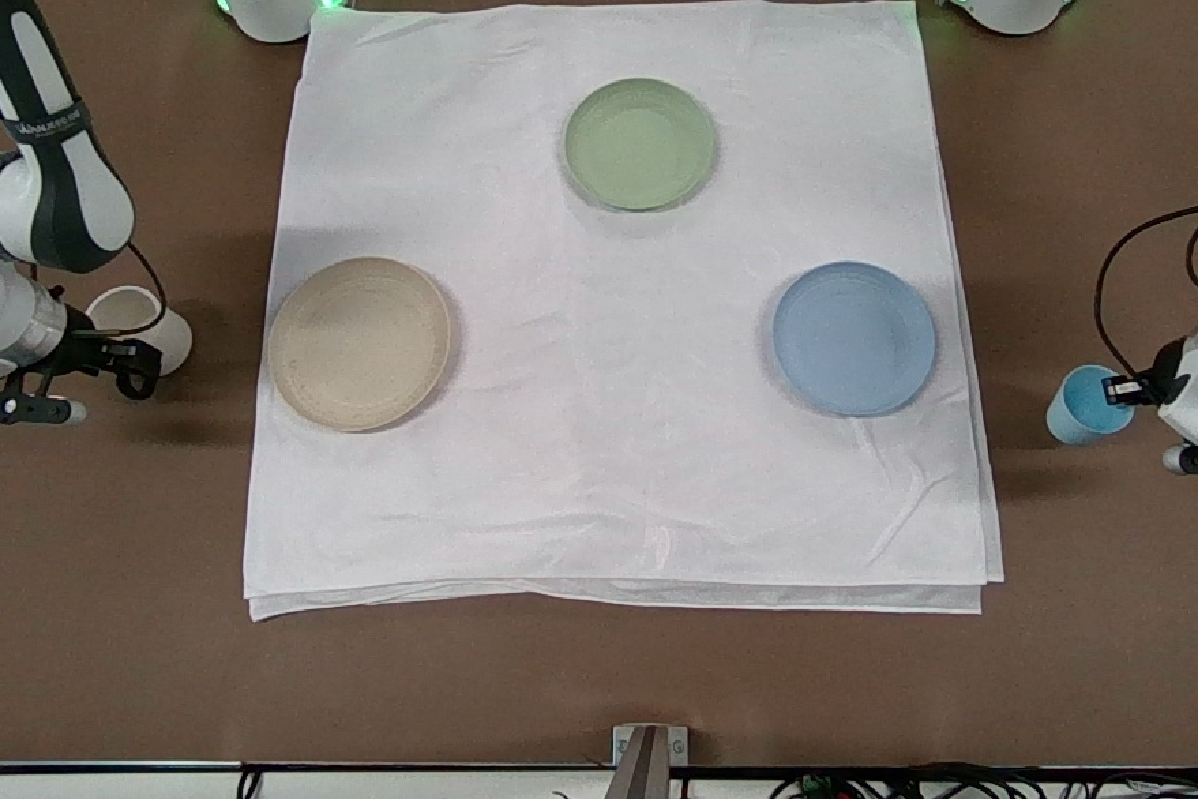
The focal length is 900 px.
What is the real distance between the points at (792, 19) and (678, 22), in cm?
16.3
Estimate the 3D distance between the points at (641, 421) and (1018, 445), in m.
0.45
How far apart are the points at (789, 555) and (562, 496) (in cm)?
26.9
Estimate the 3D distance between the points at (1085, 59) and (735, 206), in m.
0.55
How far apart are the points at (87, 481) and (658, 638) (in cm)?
70.6
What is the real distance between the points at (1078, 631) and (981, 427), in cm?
24.2
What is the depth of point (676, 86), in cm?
123.0
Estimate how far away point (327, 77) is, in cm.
125.1
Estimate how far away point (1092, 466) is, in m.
1.06
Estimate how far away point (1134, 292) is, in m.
1.14
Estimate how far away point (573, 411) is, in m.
1.09
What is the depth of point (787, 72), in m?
1.25
